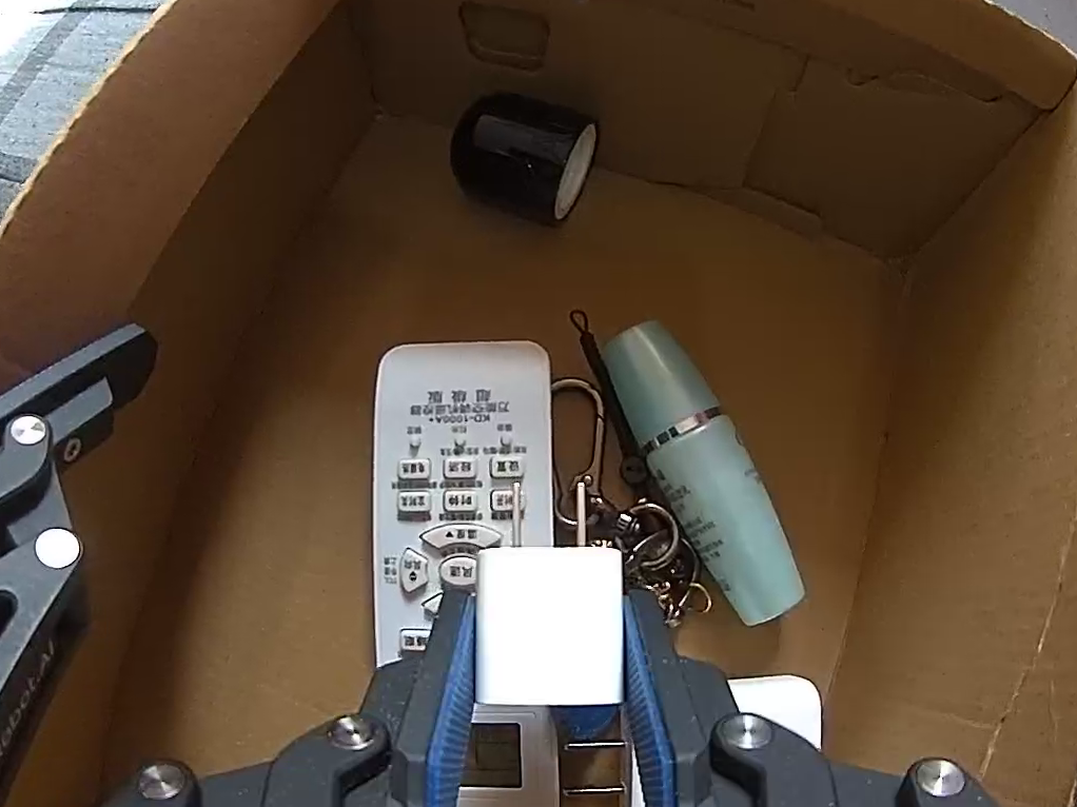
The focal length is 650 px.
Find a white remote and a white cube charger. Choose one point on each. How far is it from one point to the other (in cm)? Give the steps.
White remote: at (458, 412), depth ≈ 16.7 cm
White cube charger: at (547, 612), depth ≈ 11.2 cm
Difference in the image plane ≈ 4.4 cm
Depth difference = 16.7 − 11.2 = 5.5 cm
Total distance = √(difference in the image plane² + depth difference²) = √(4.4² + 5.5²) = 7.0 cm
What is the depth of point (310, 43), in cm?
16.0
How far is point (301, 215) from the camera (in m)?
0.201
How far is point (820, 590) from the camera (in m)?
0.181
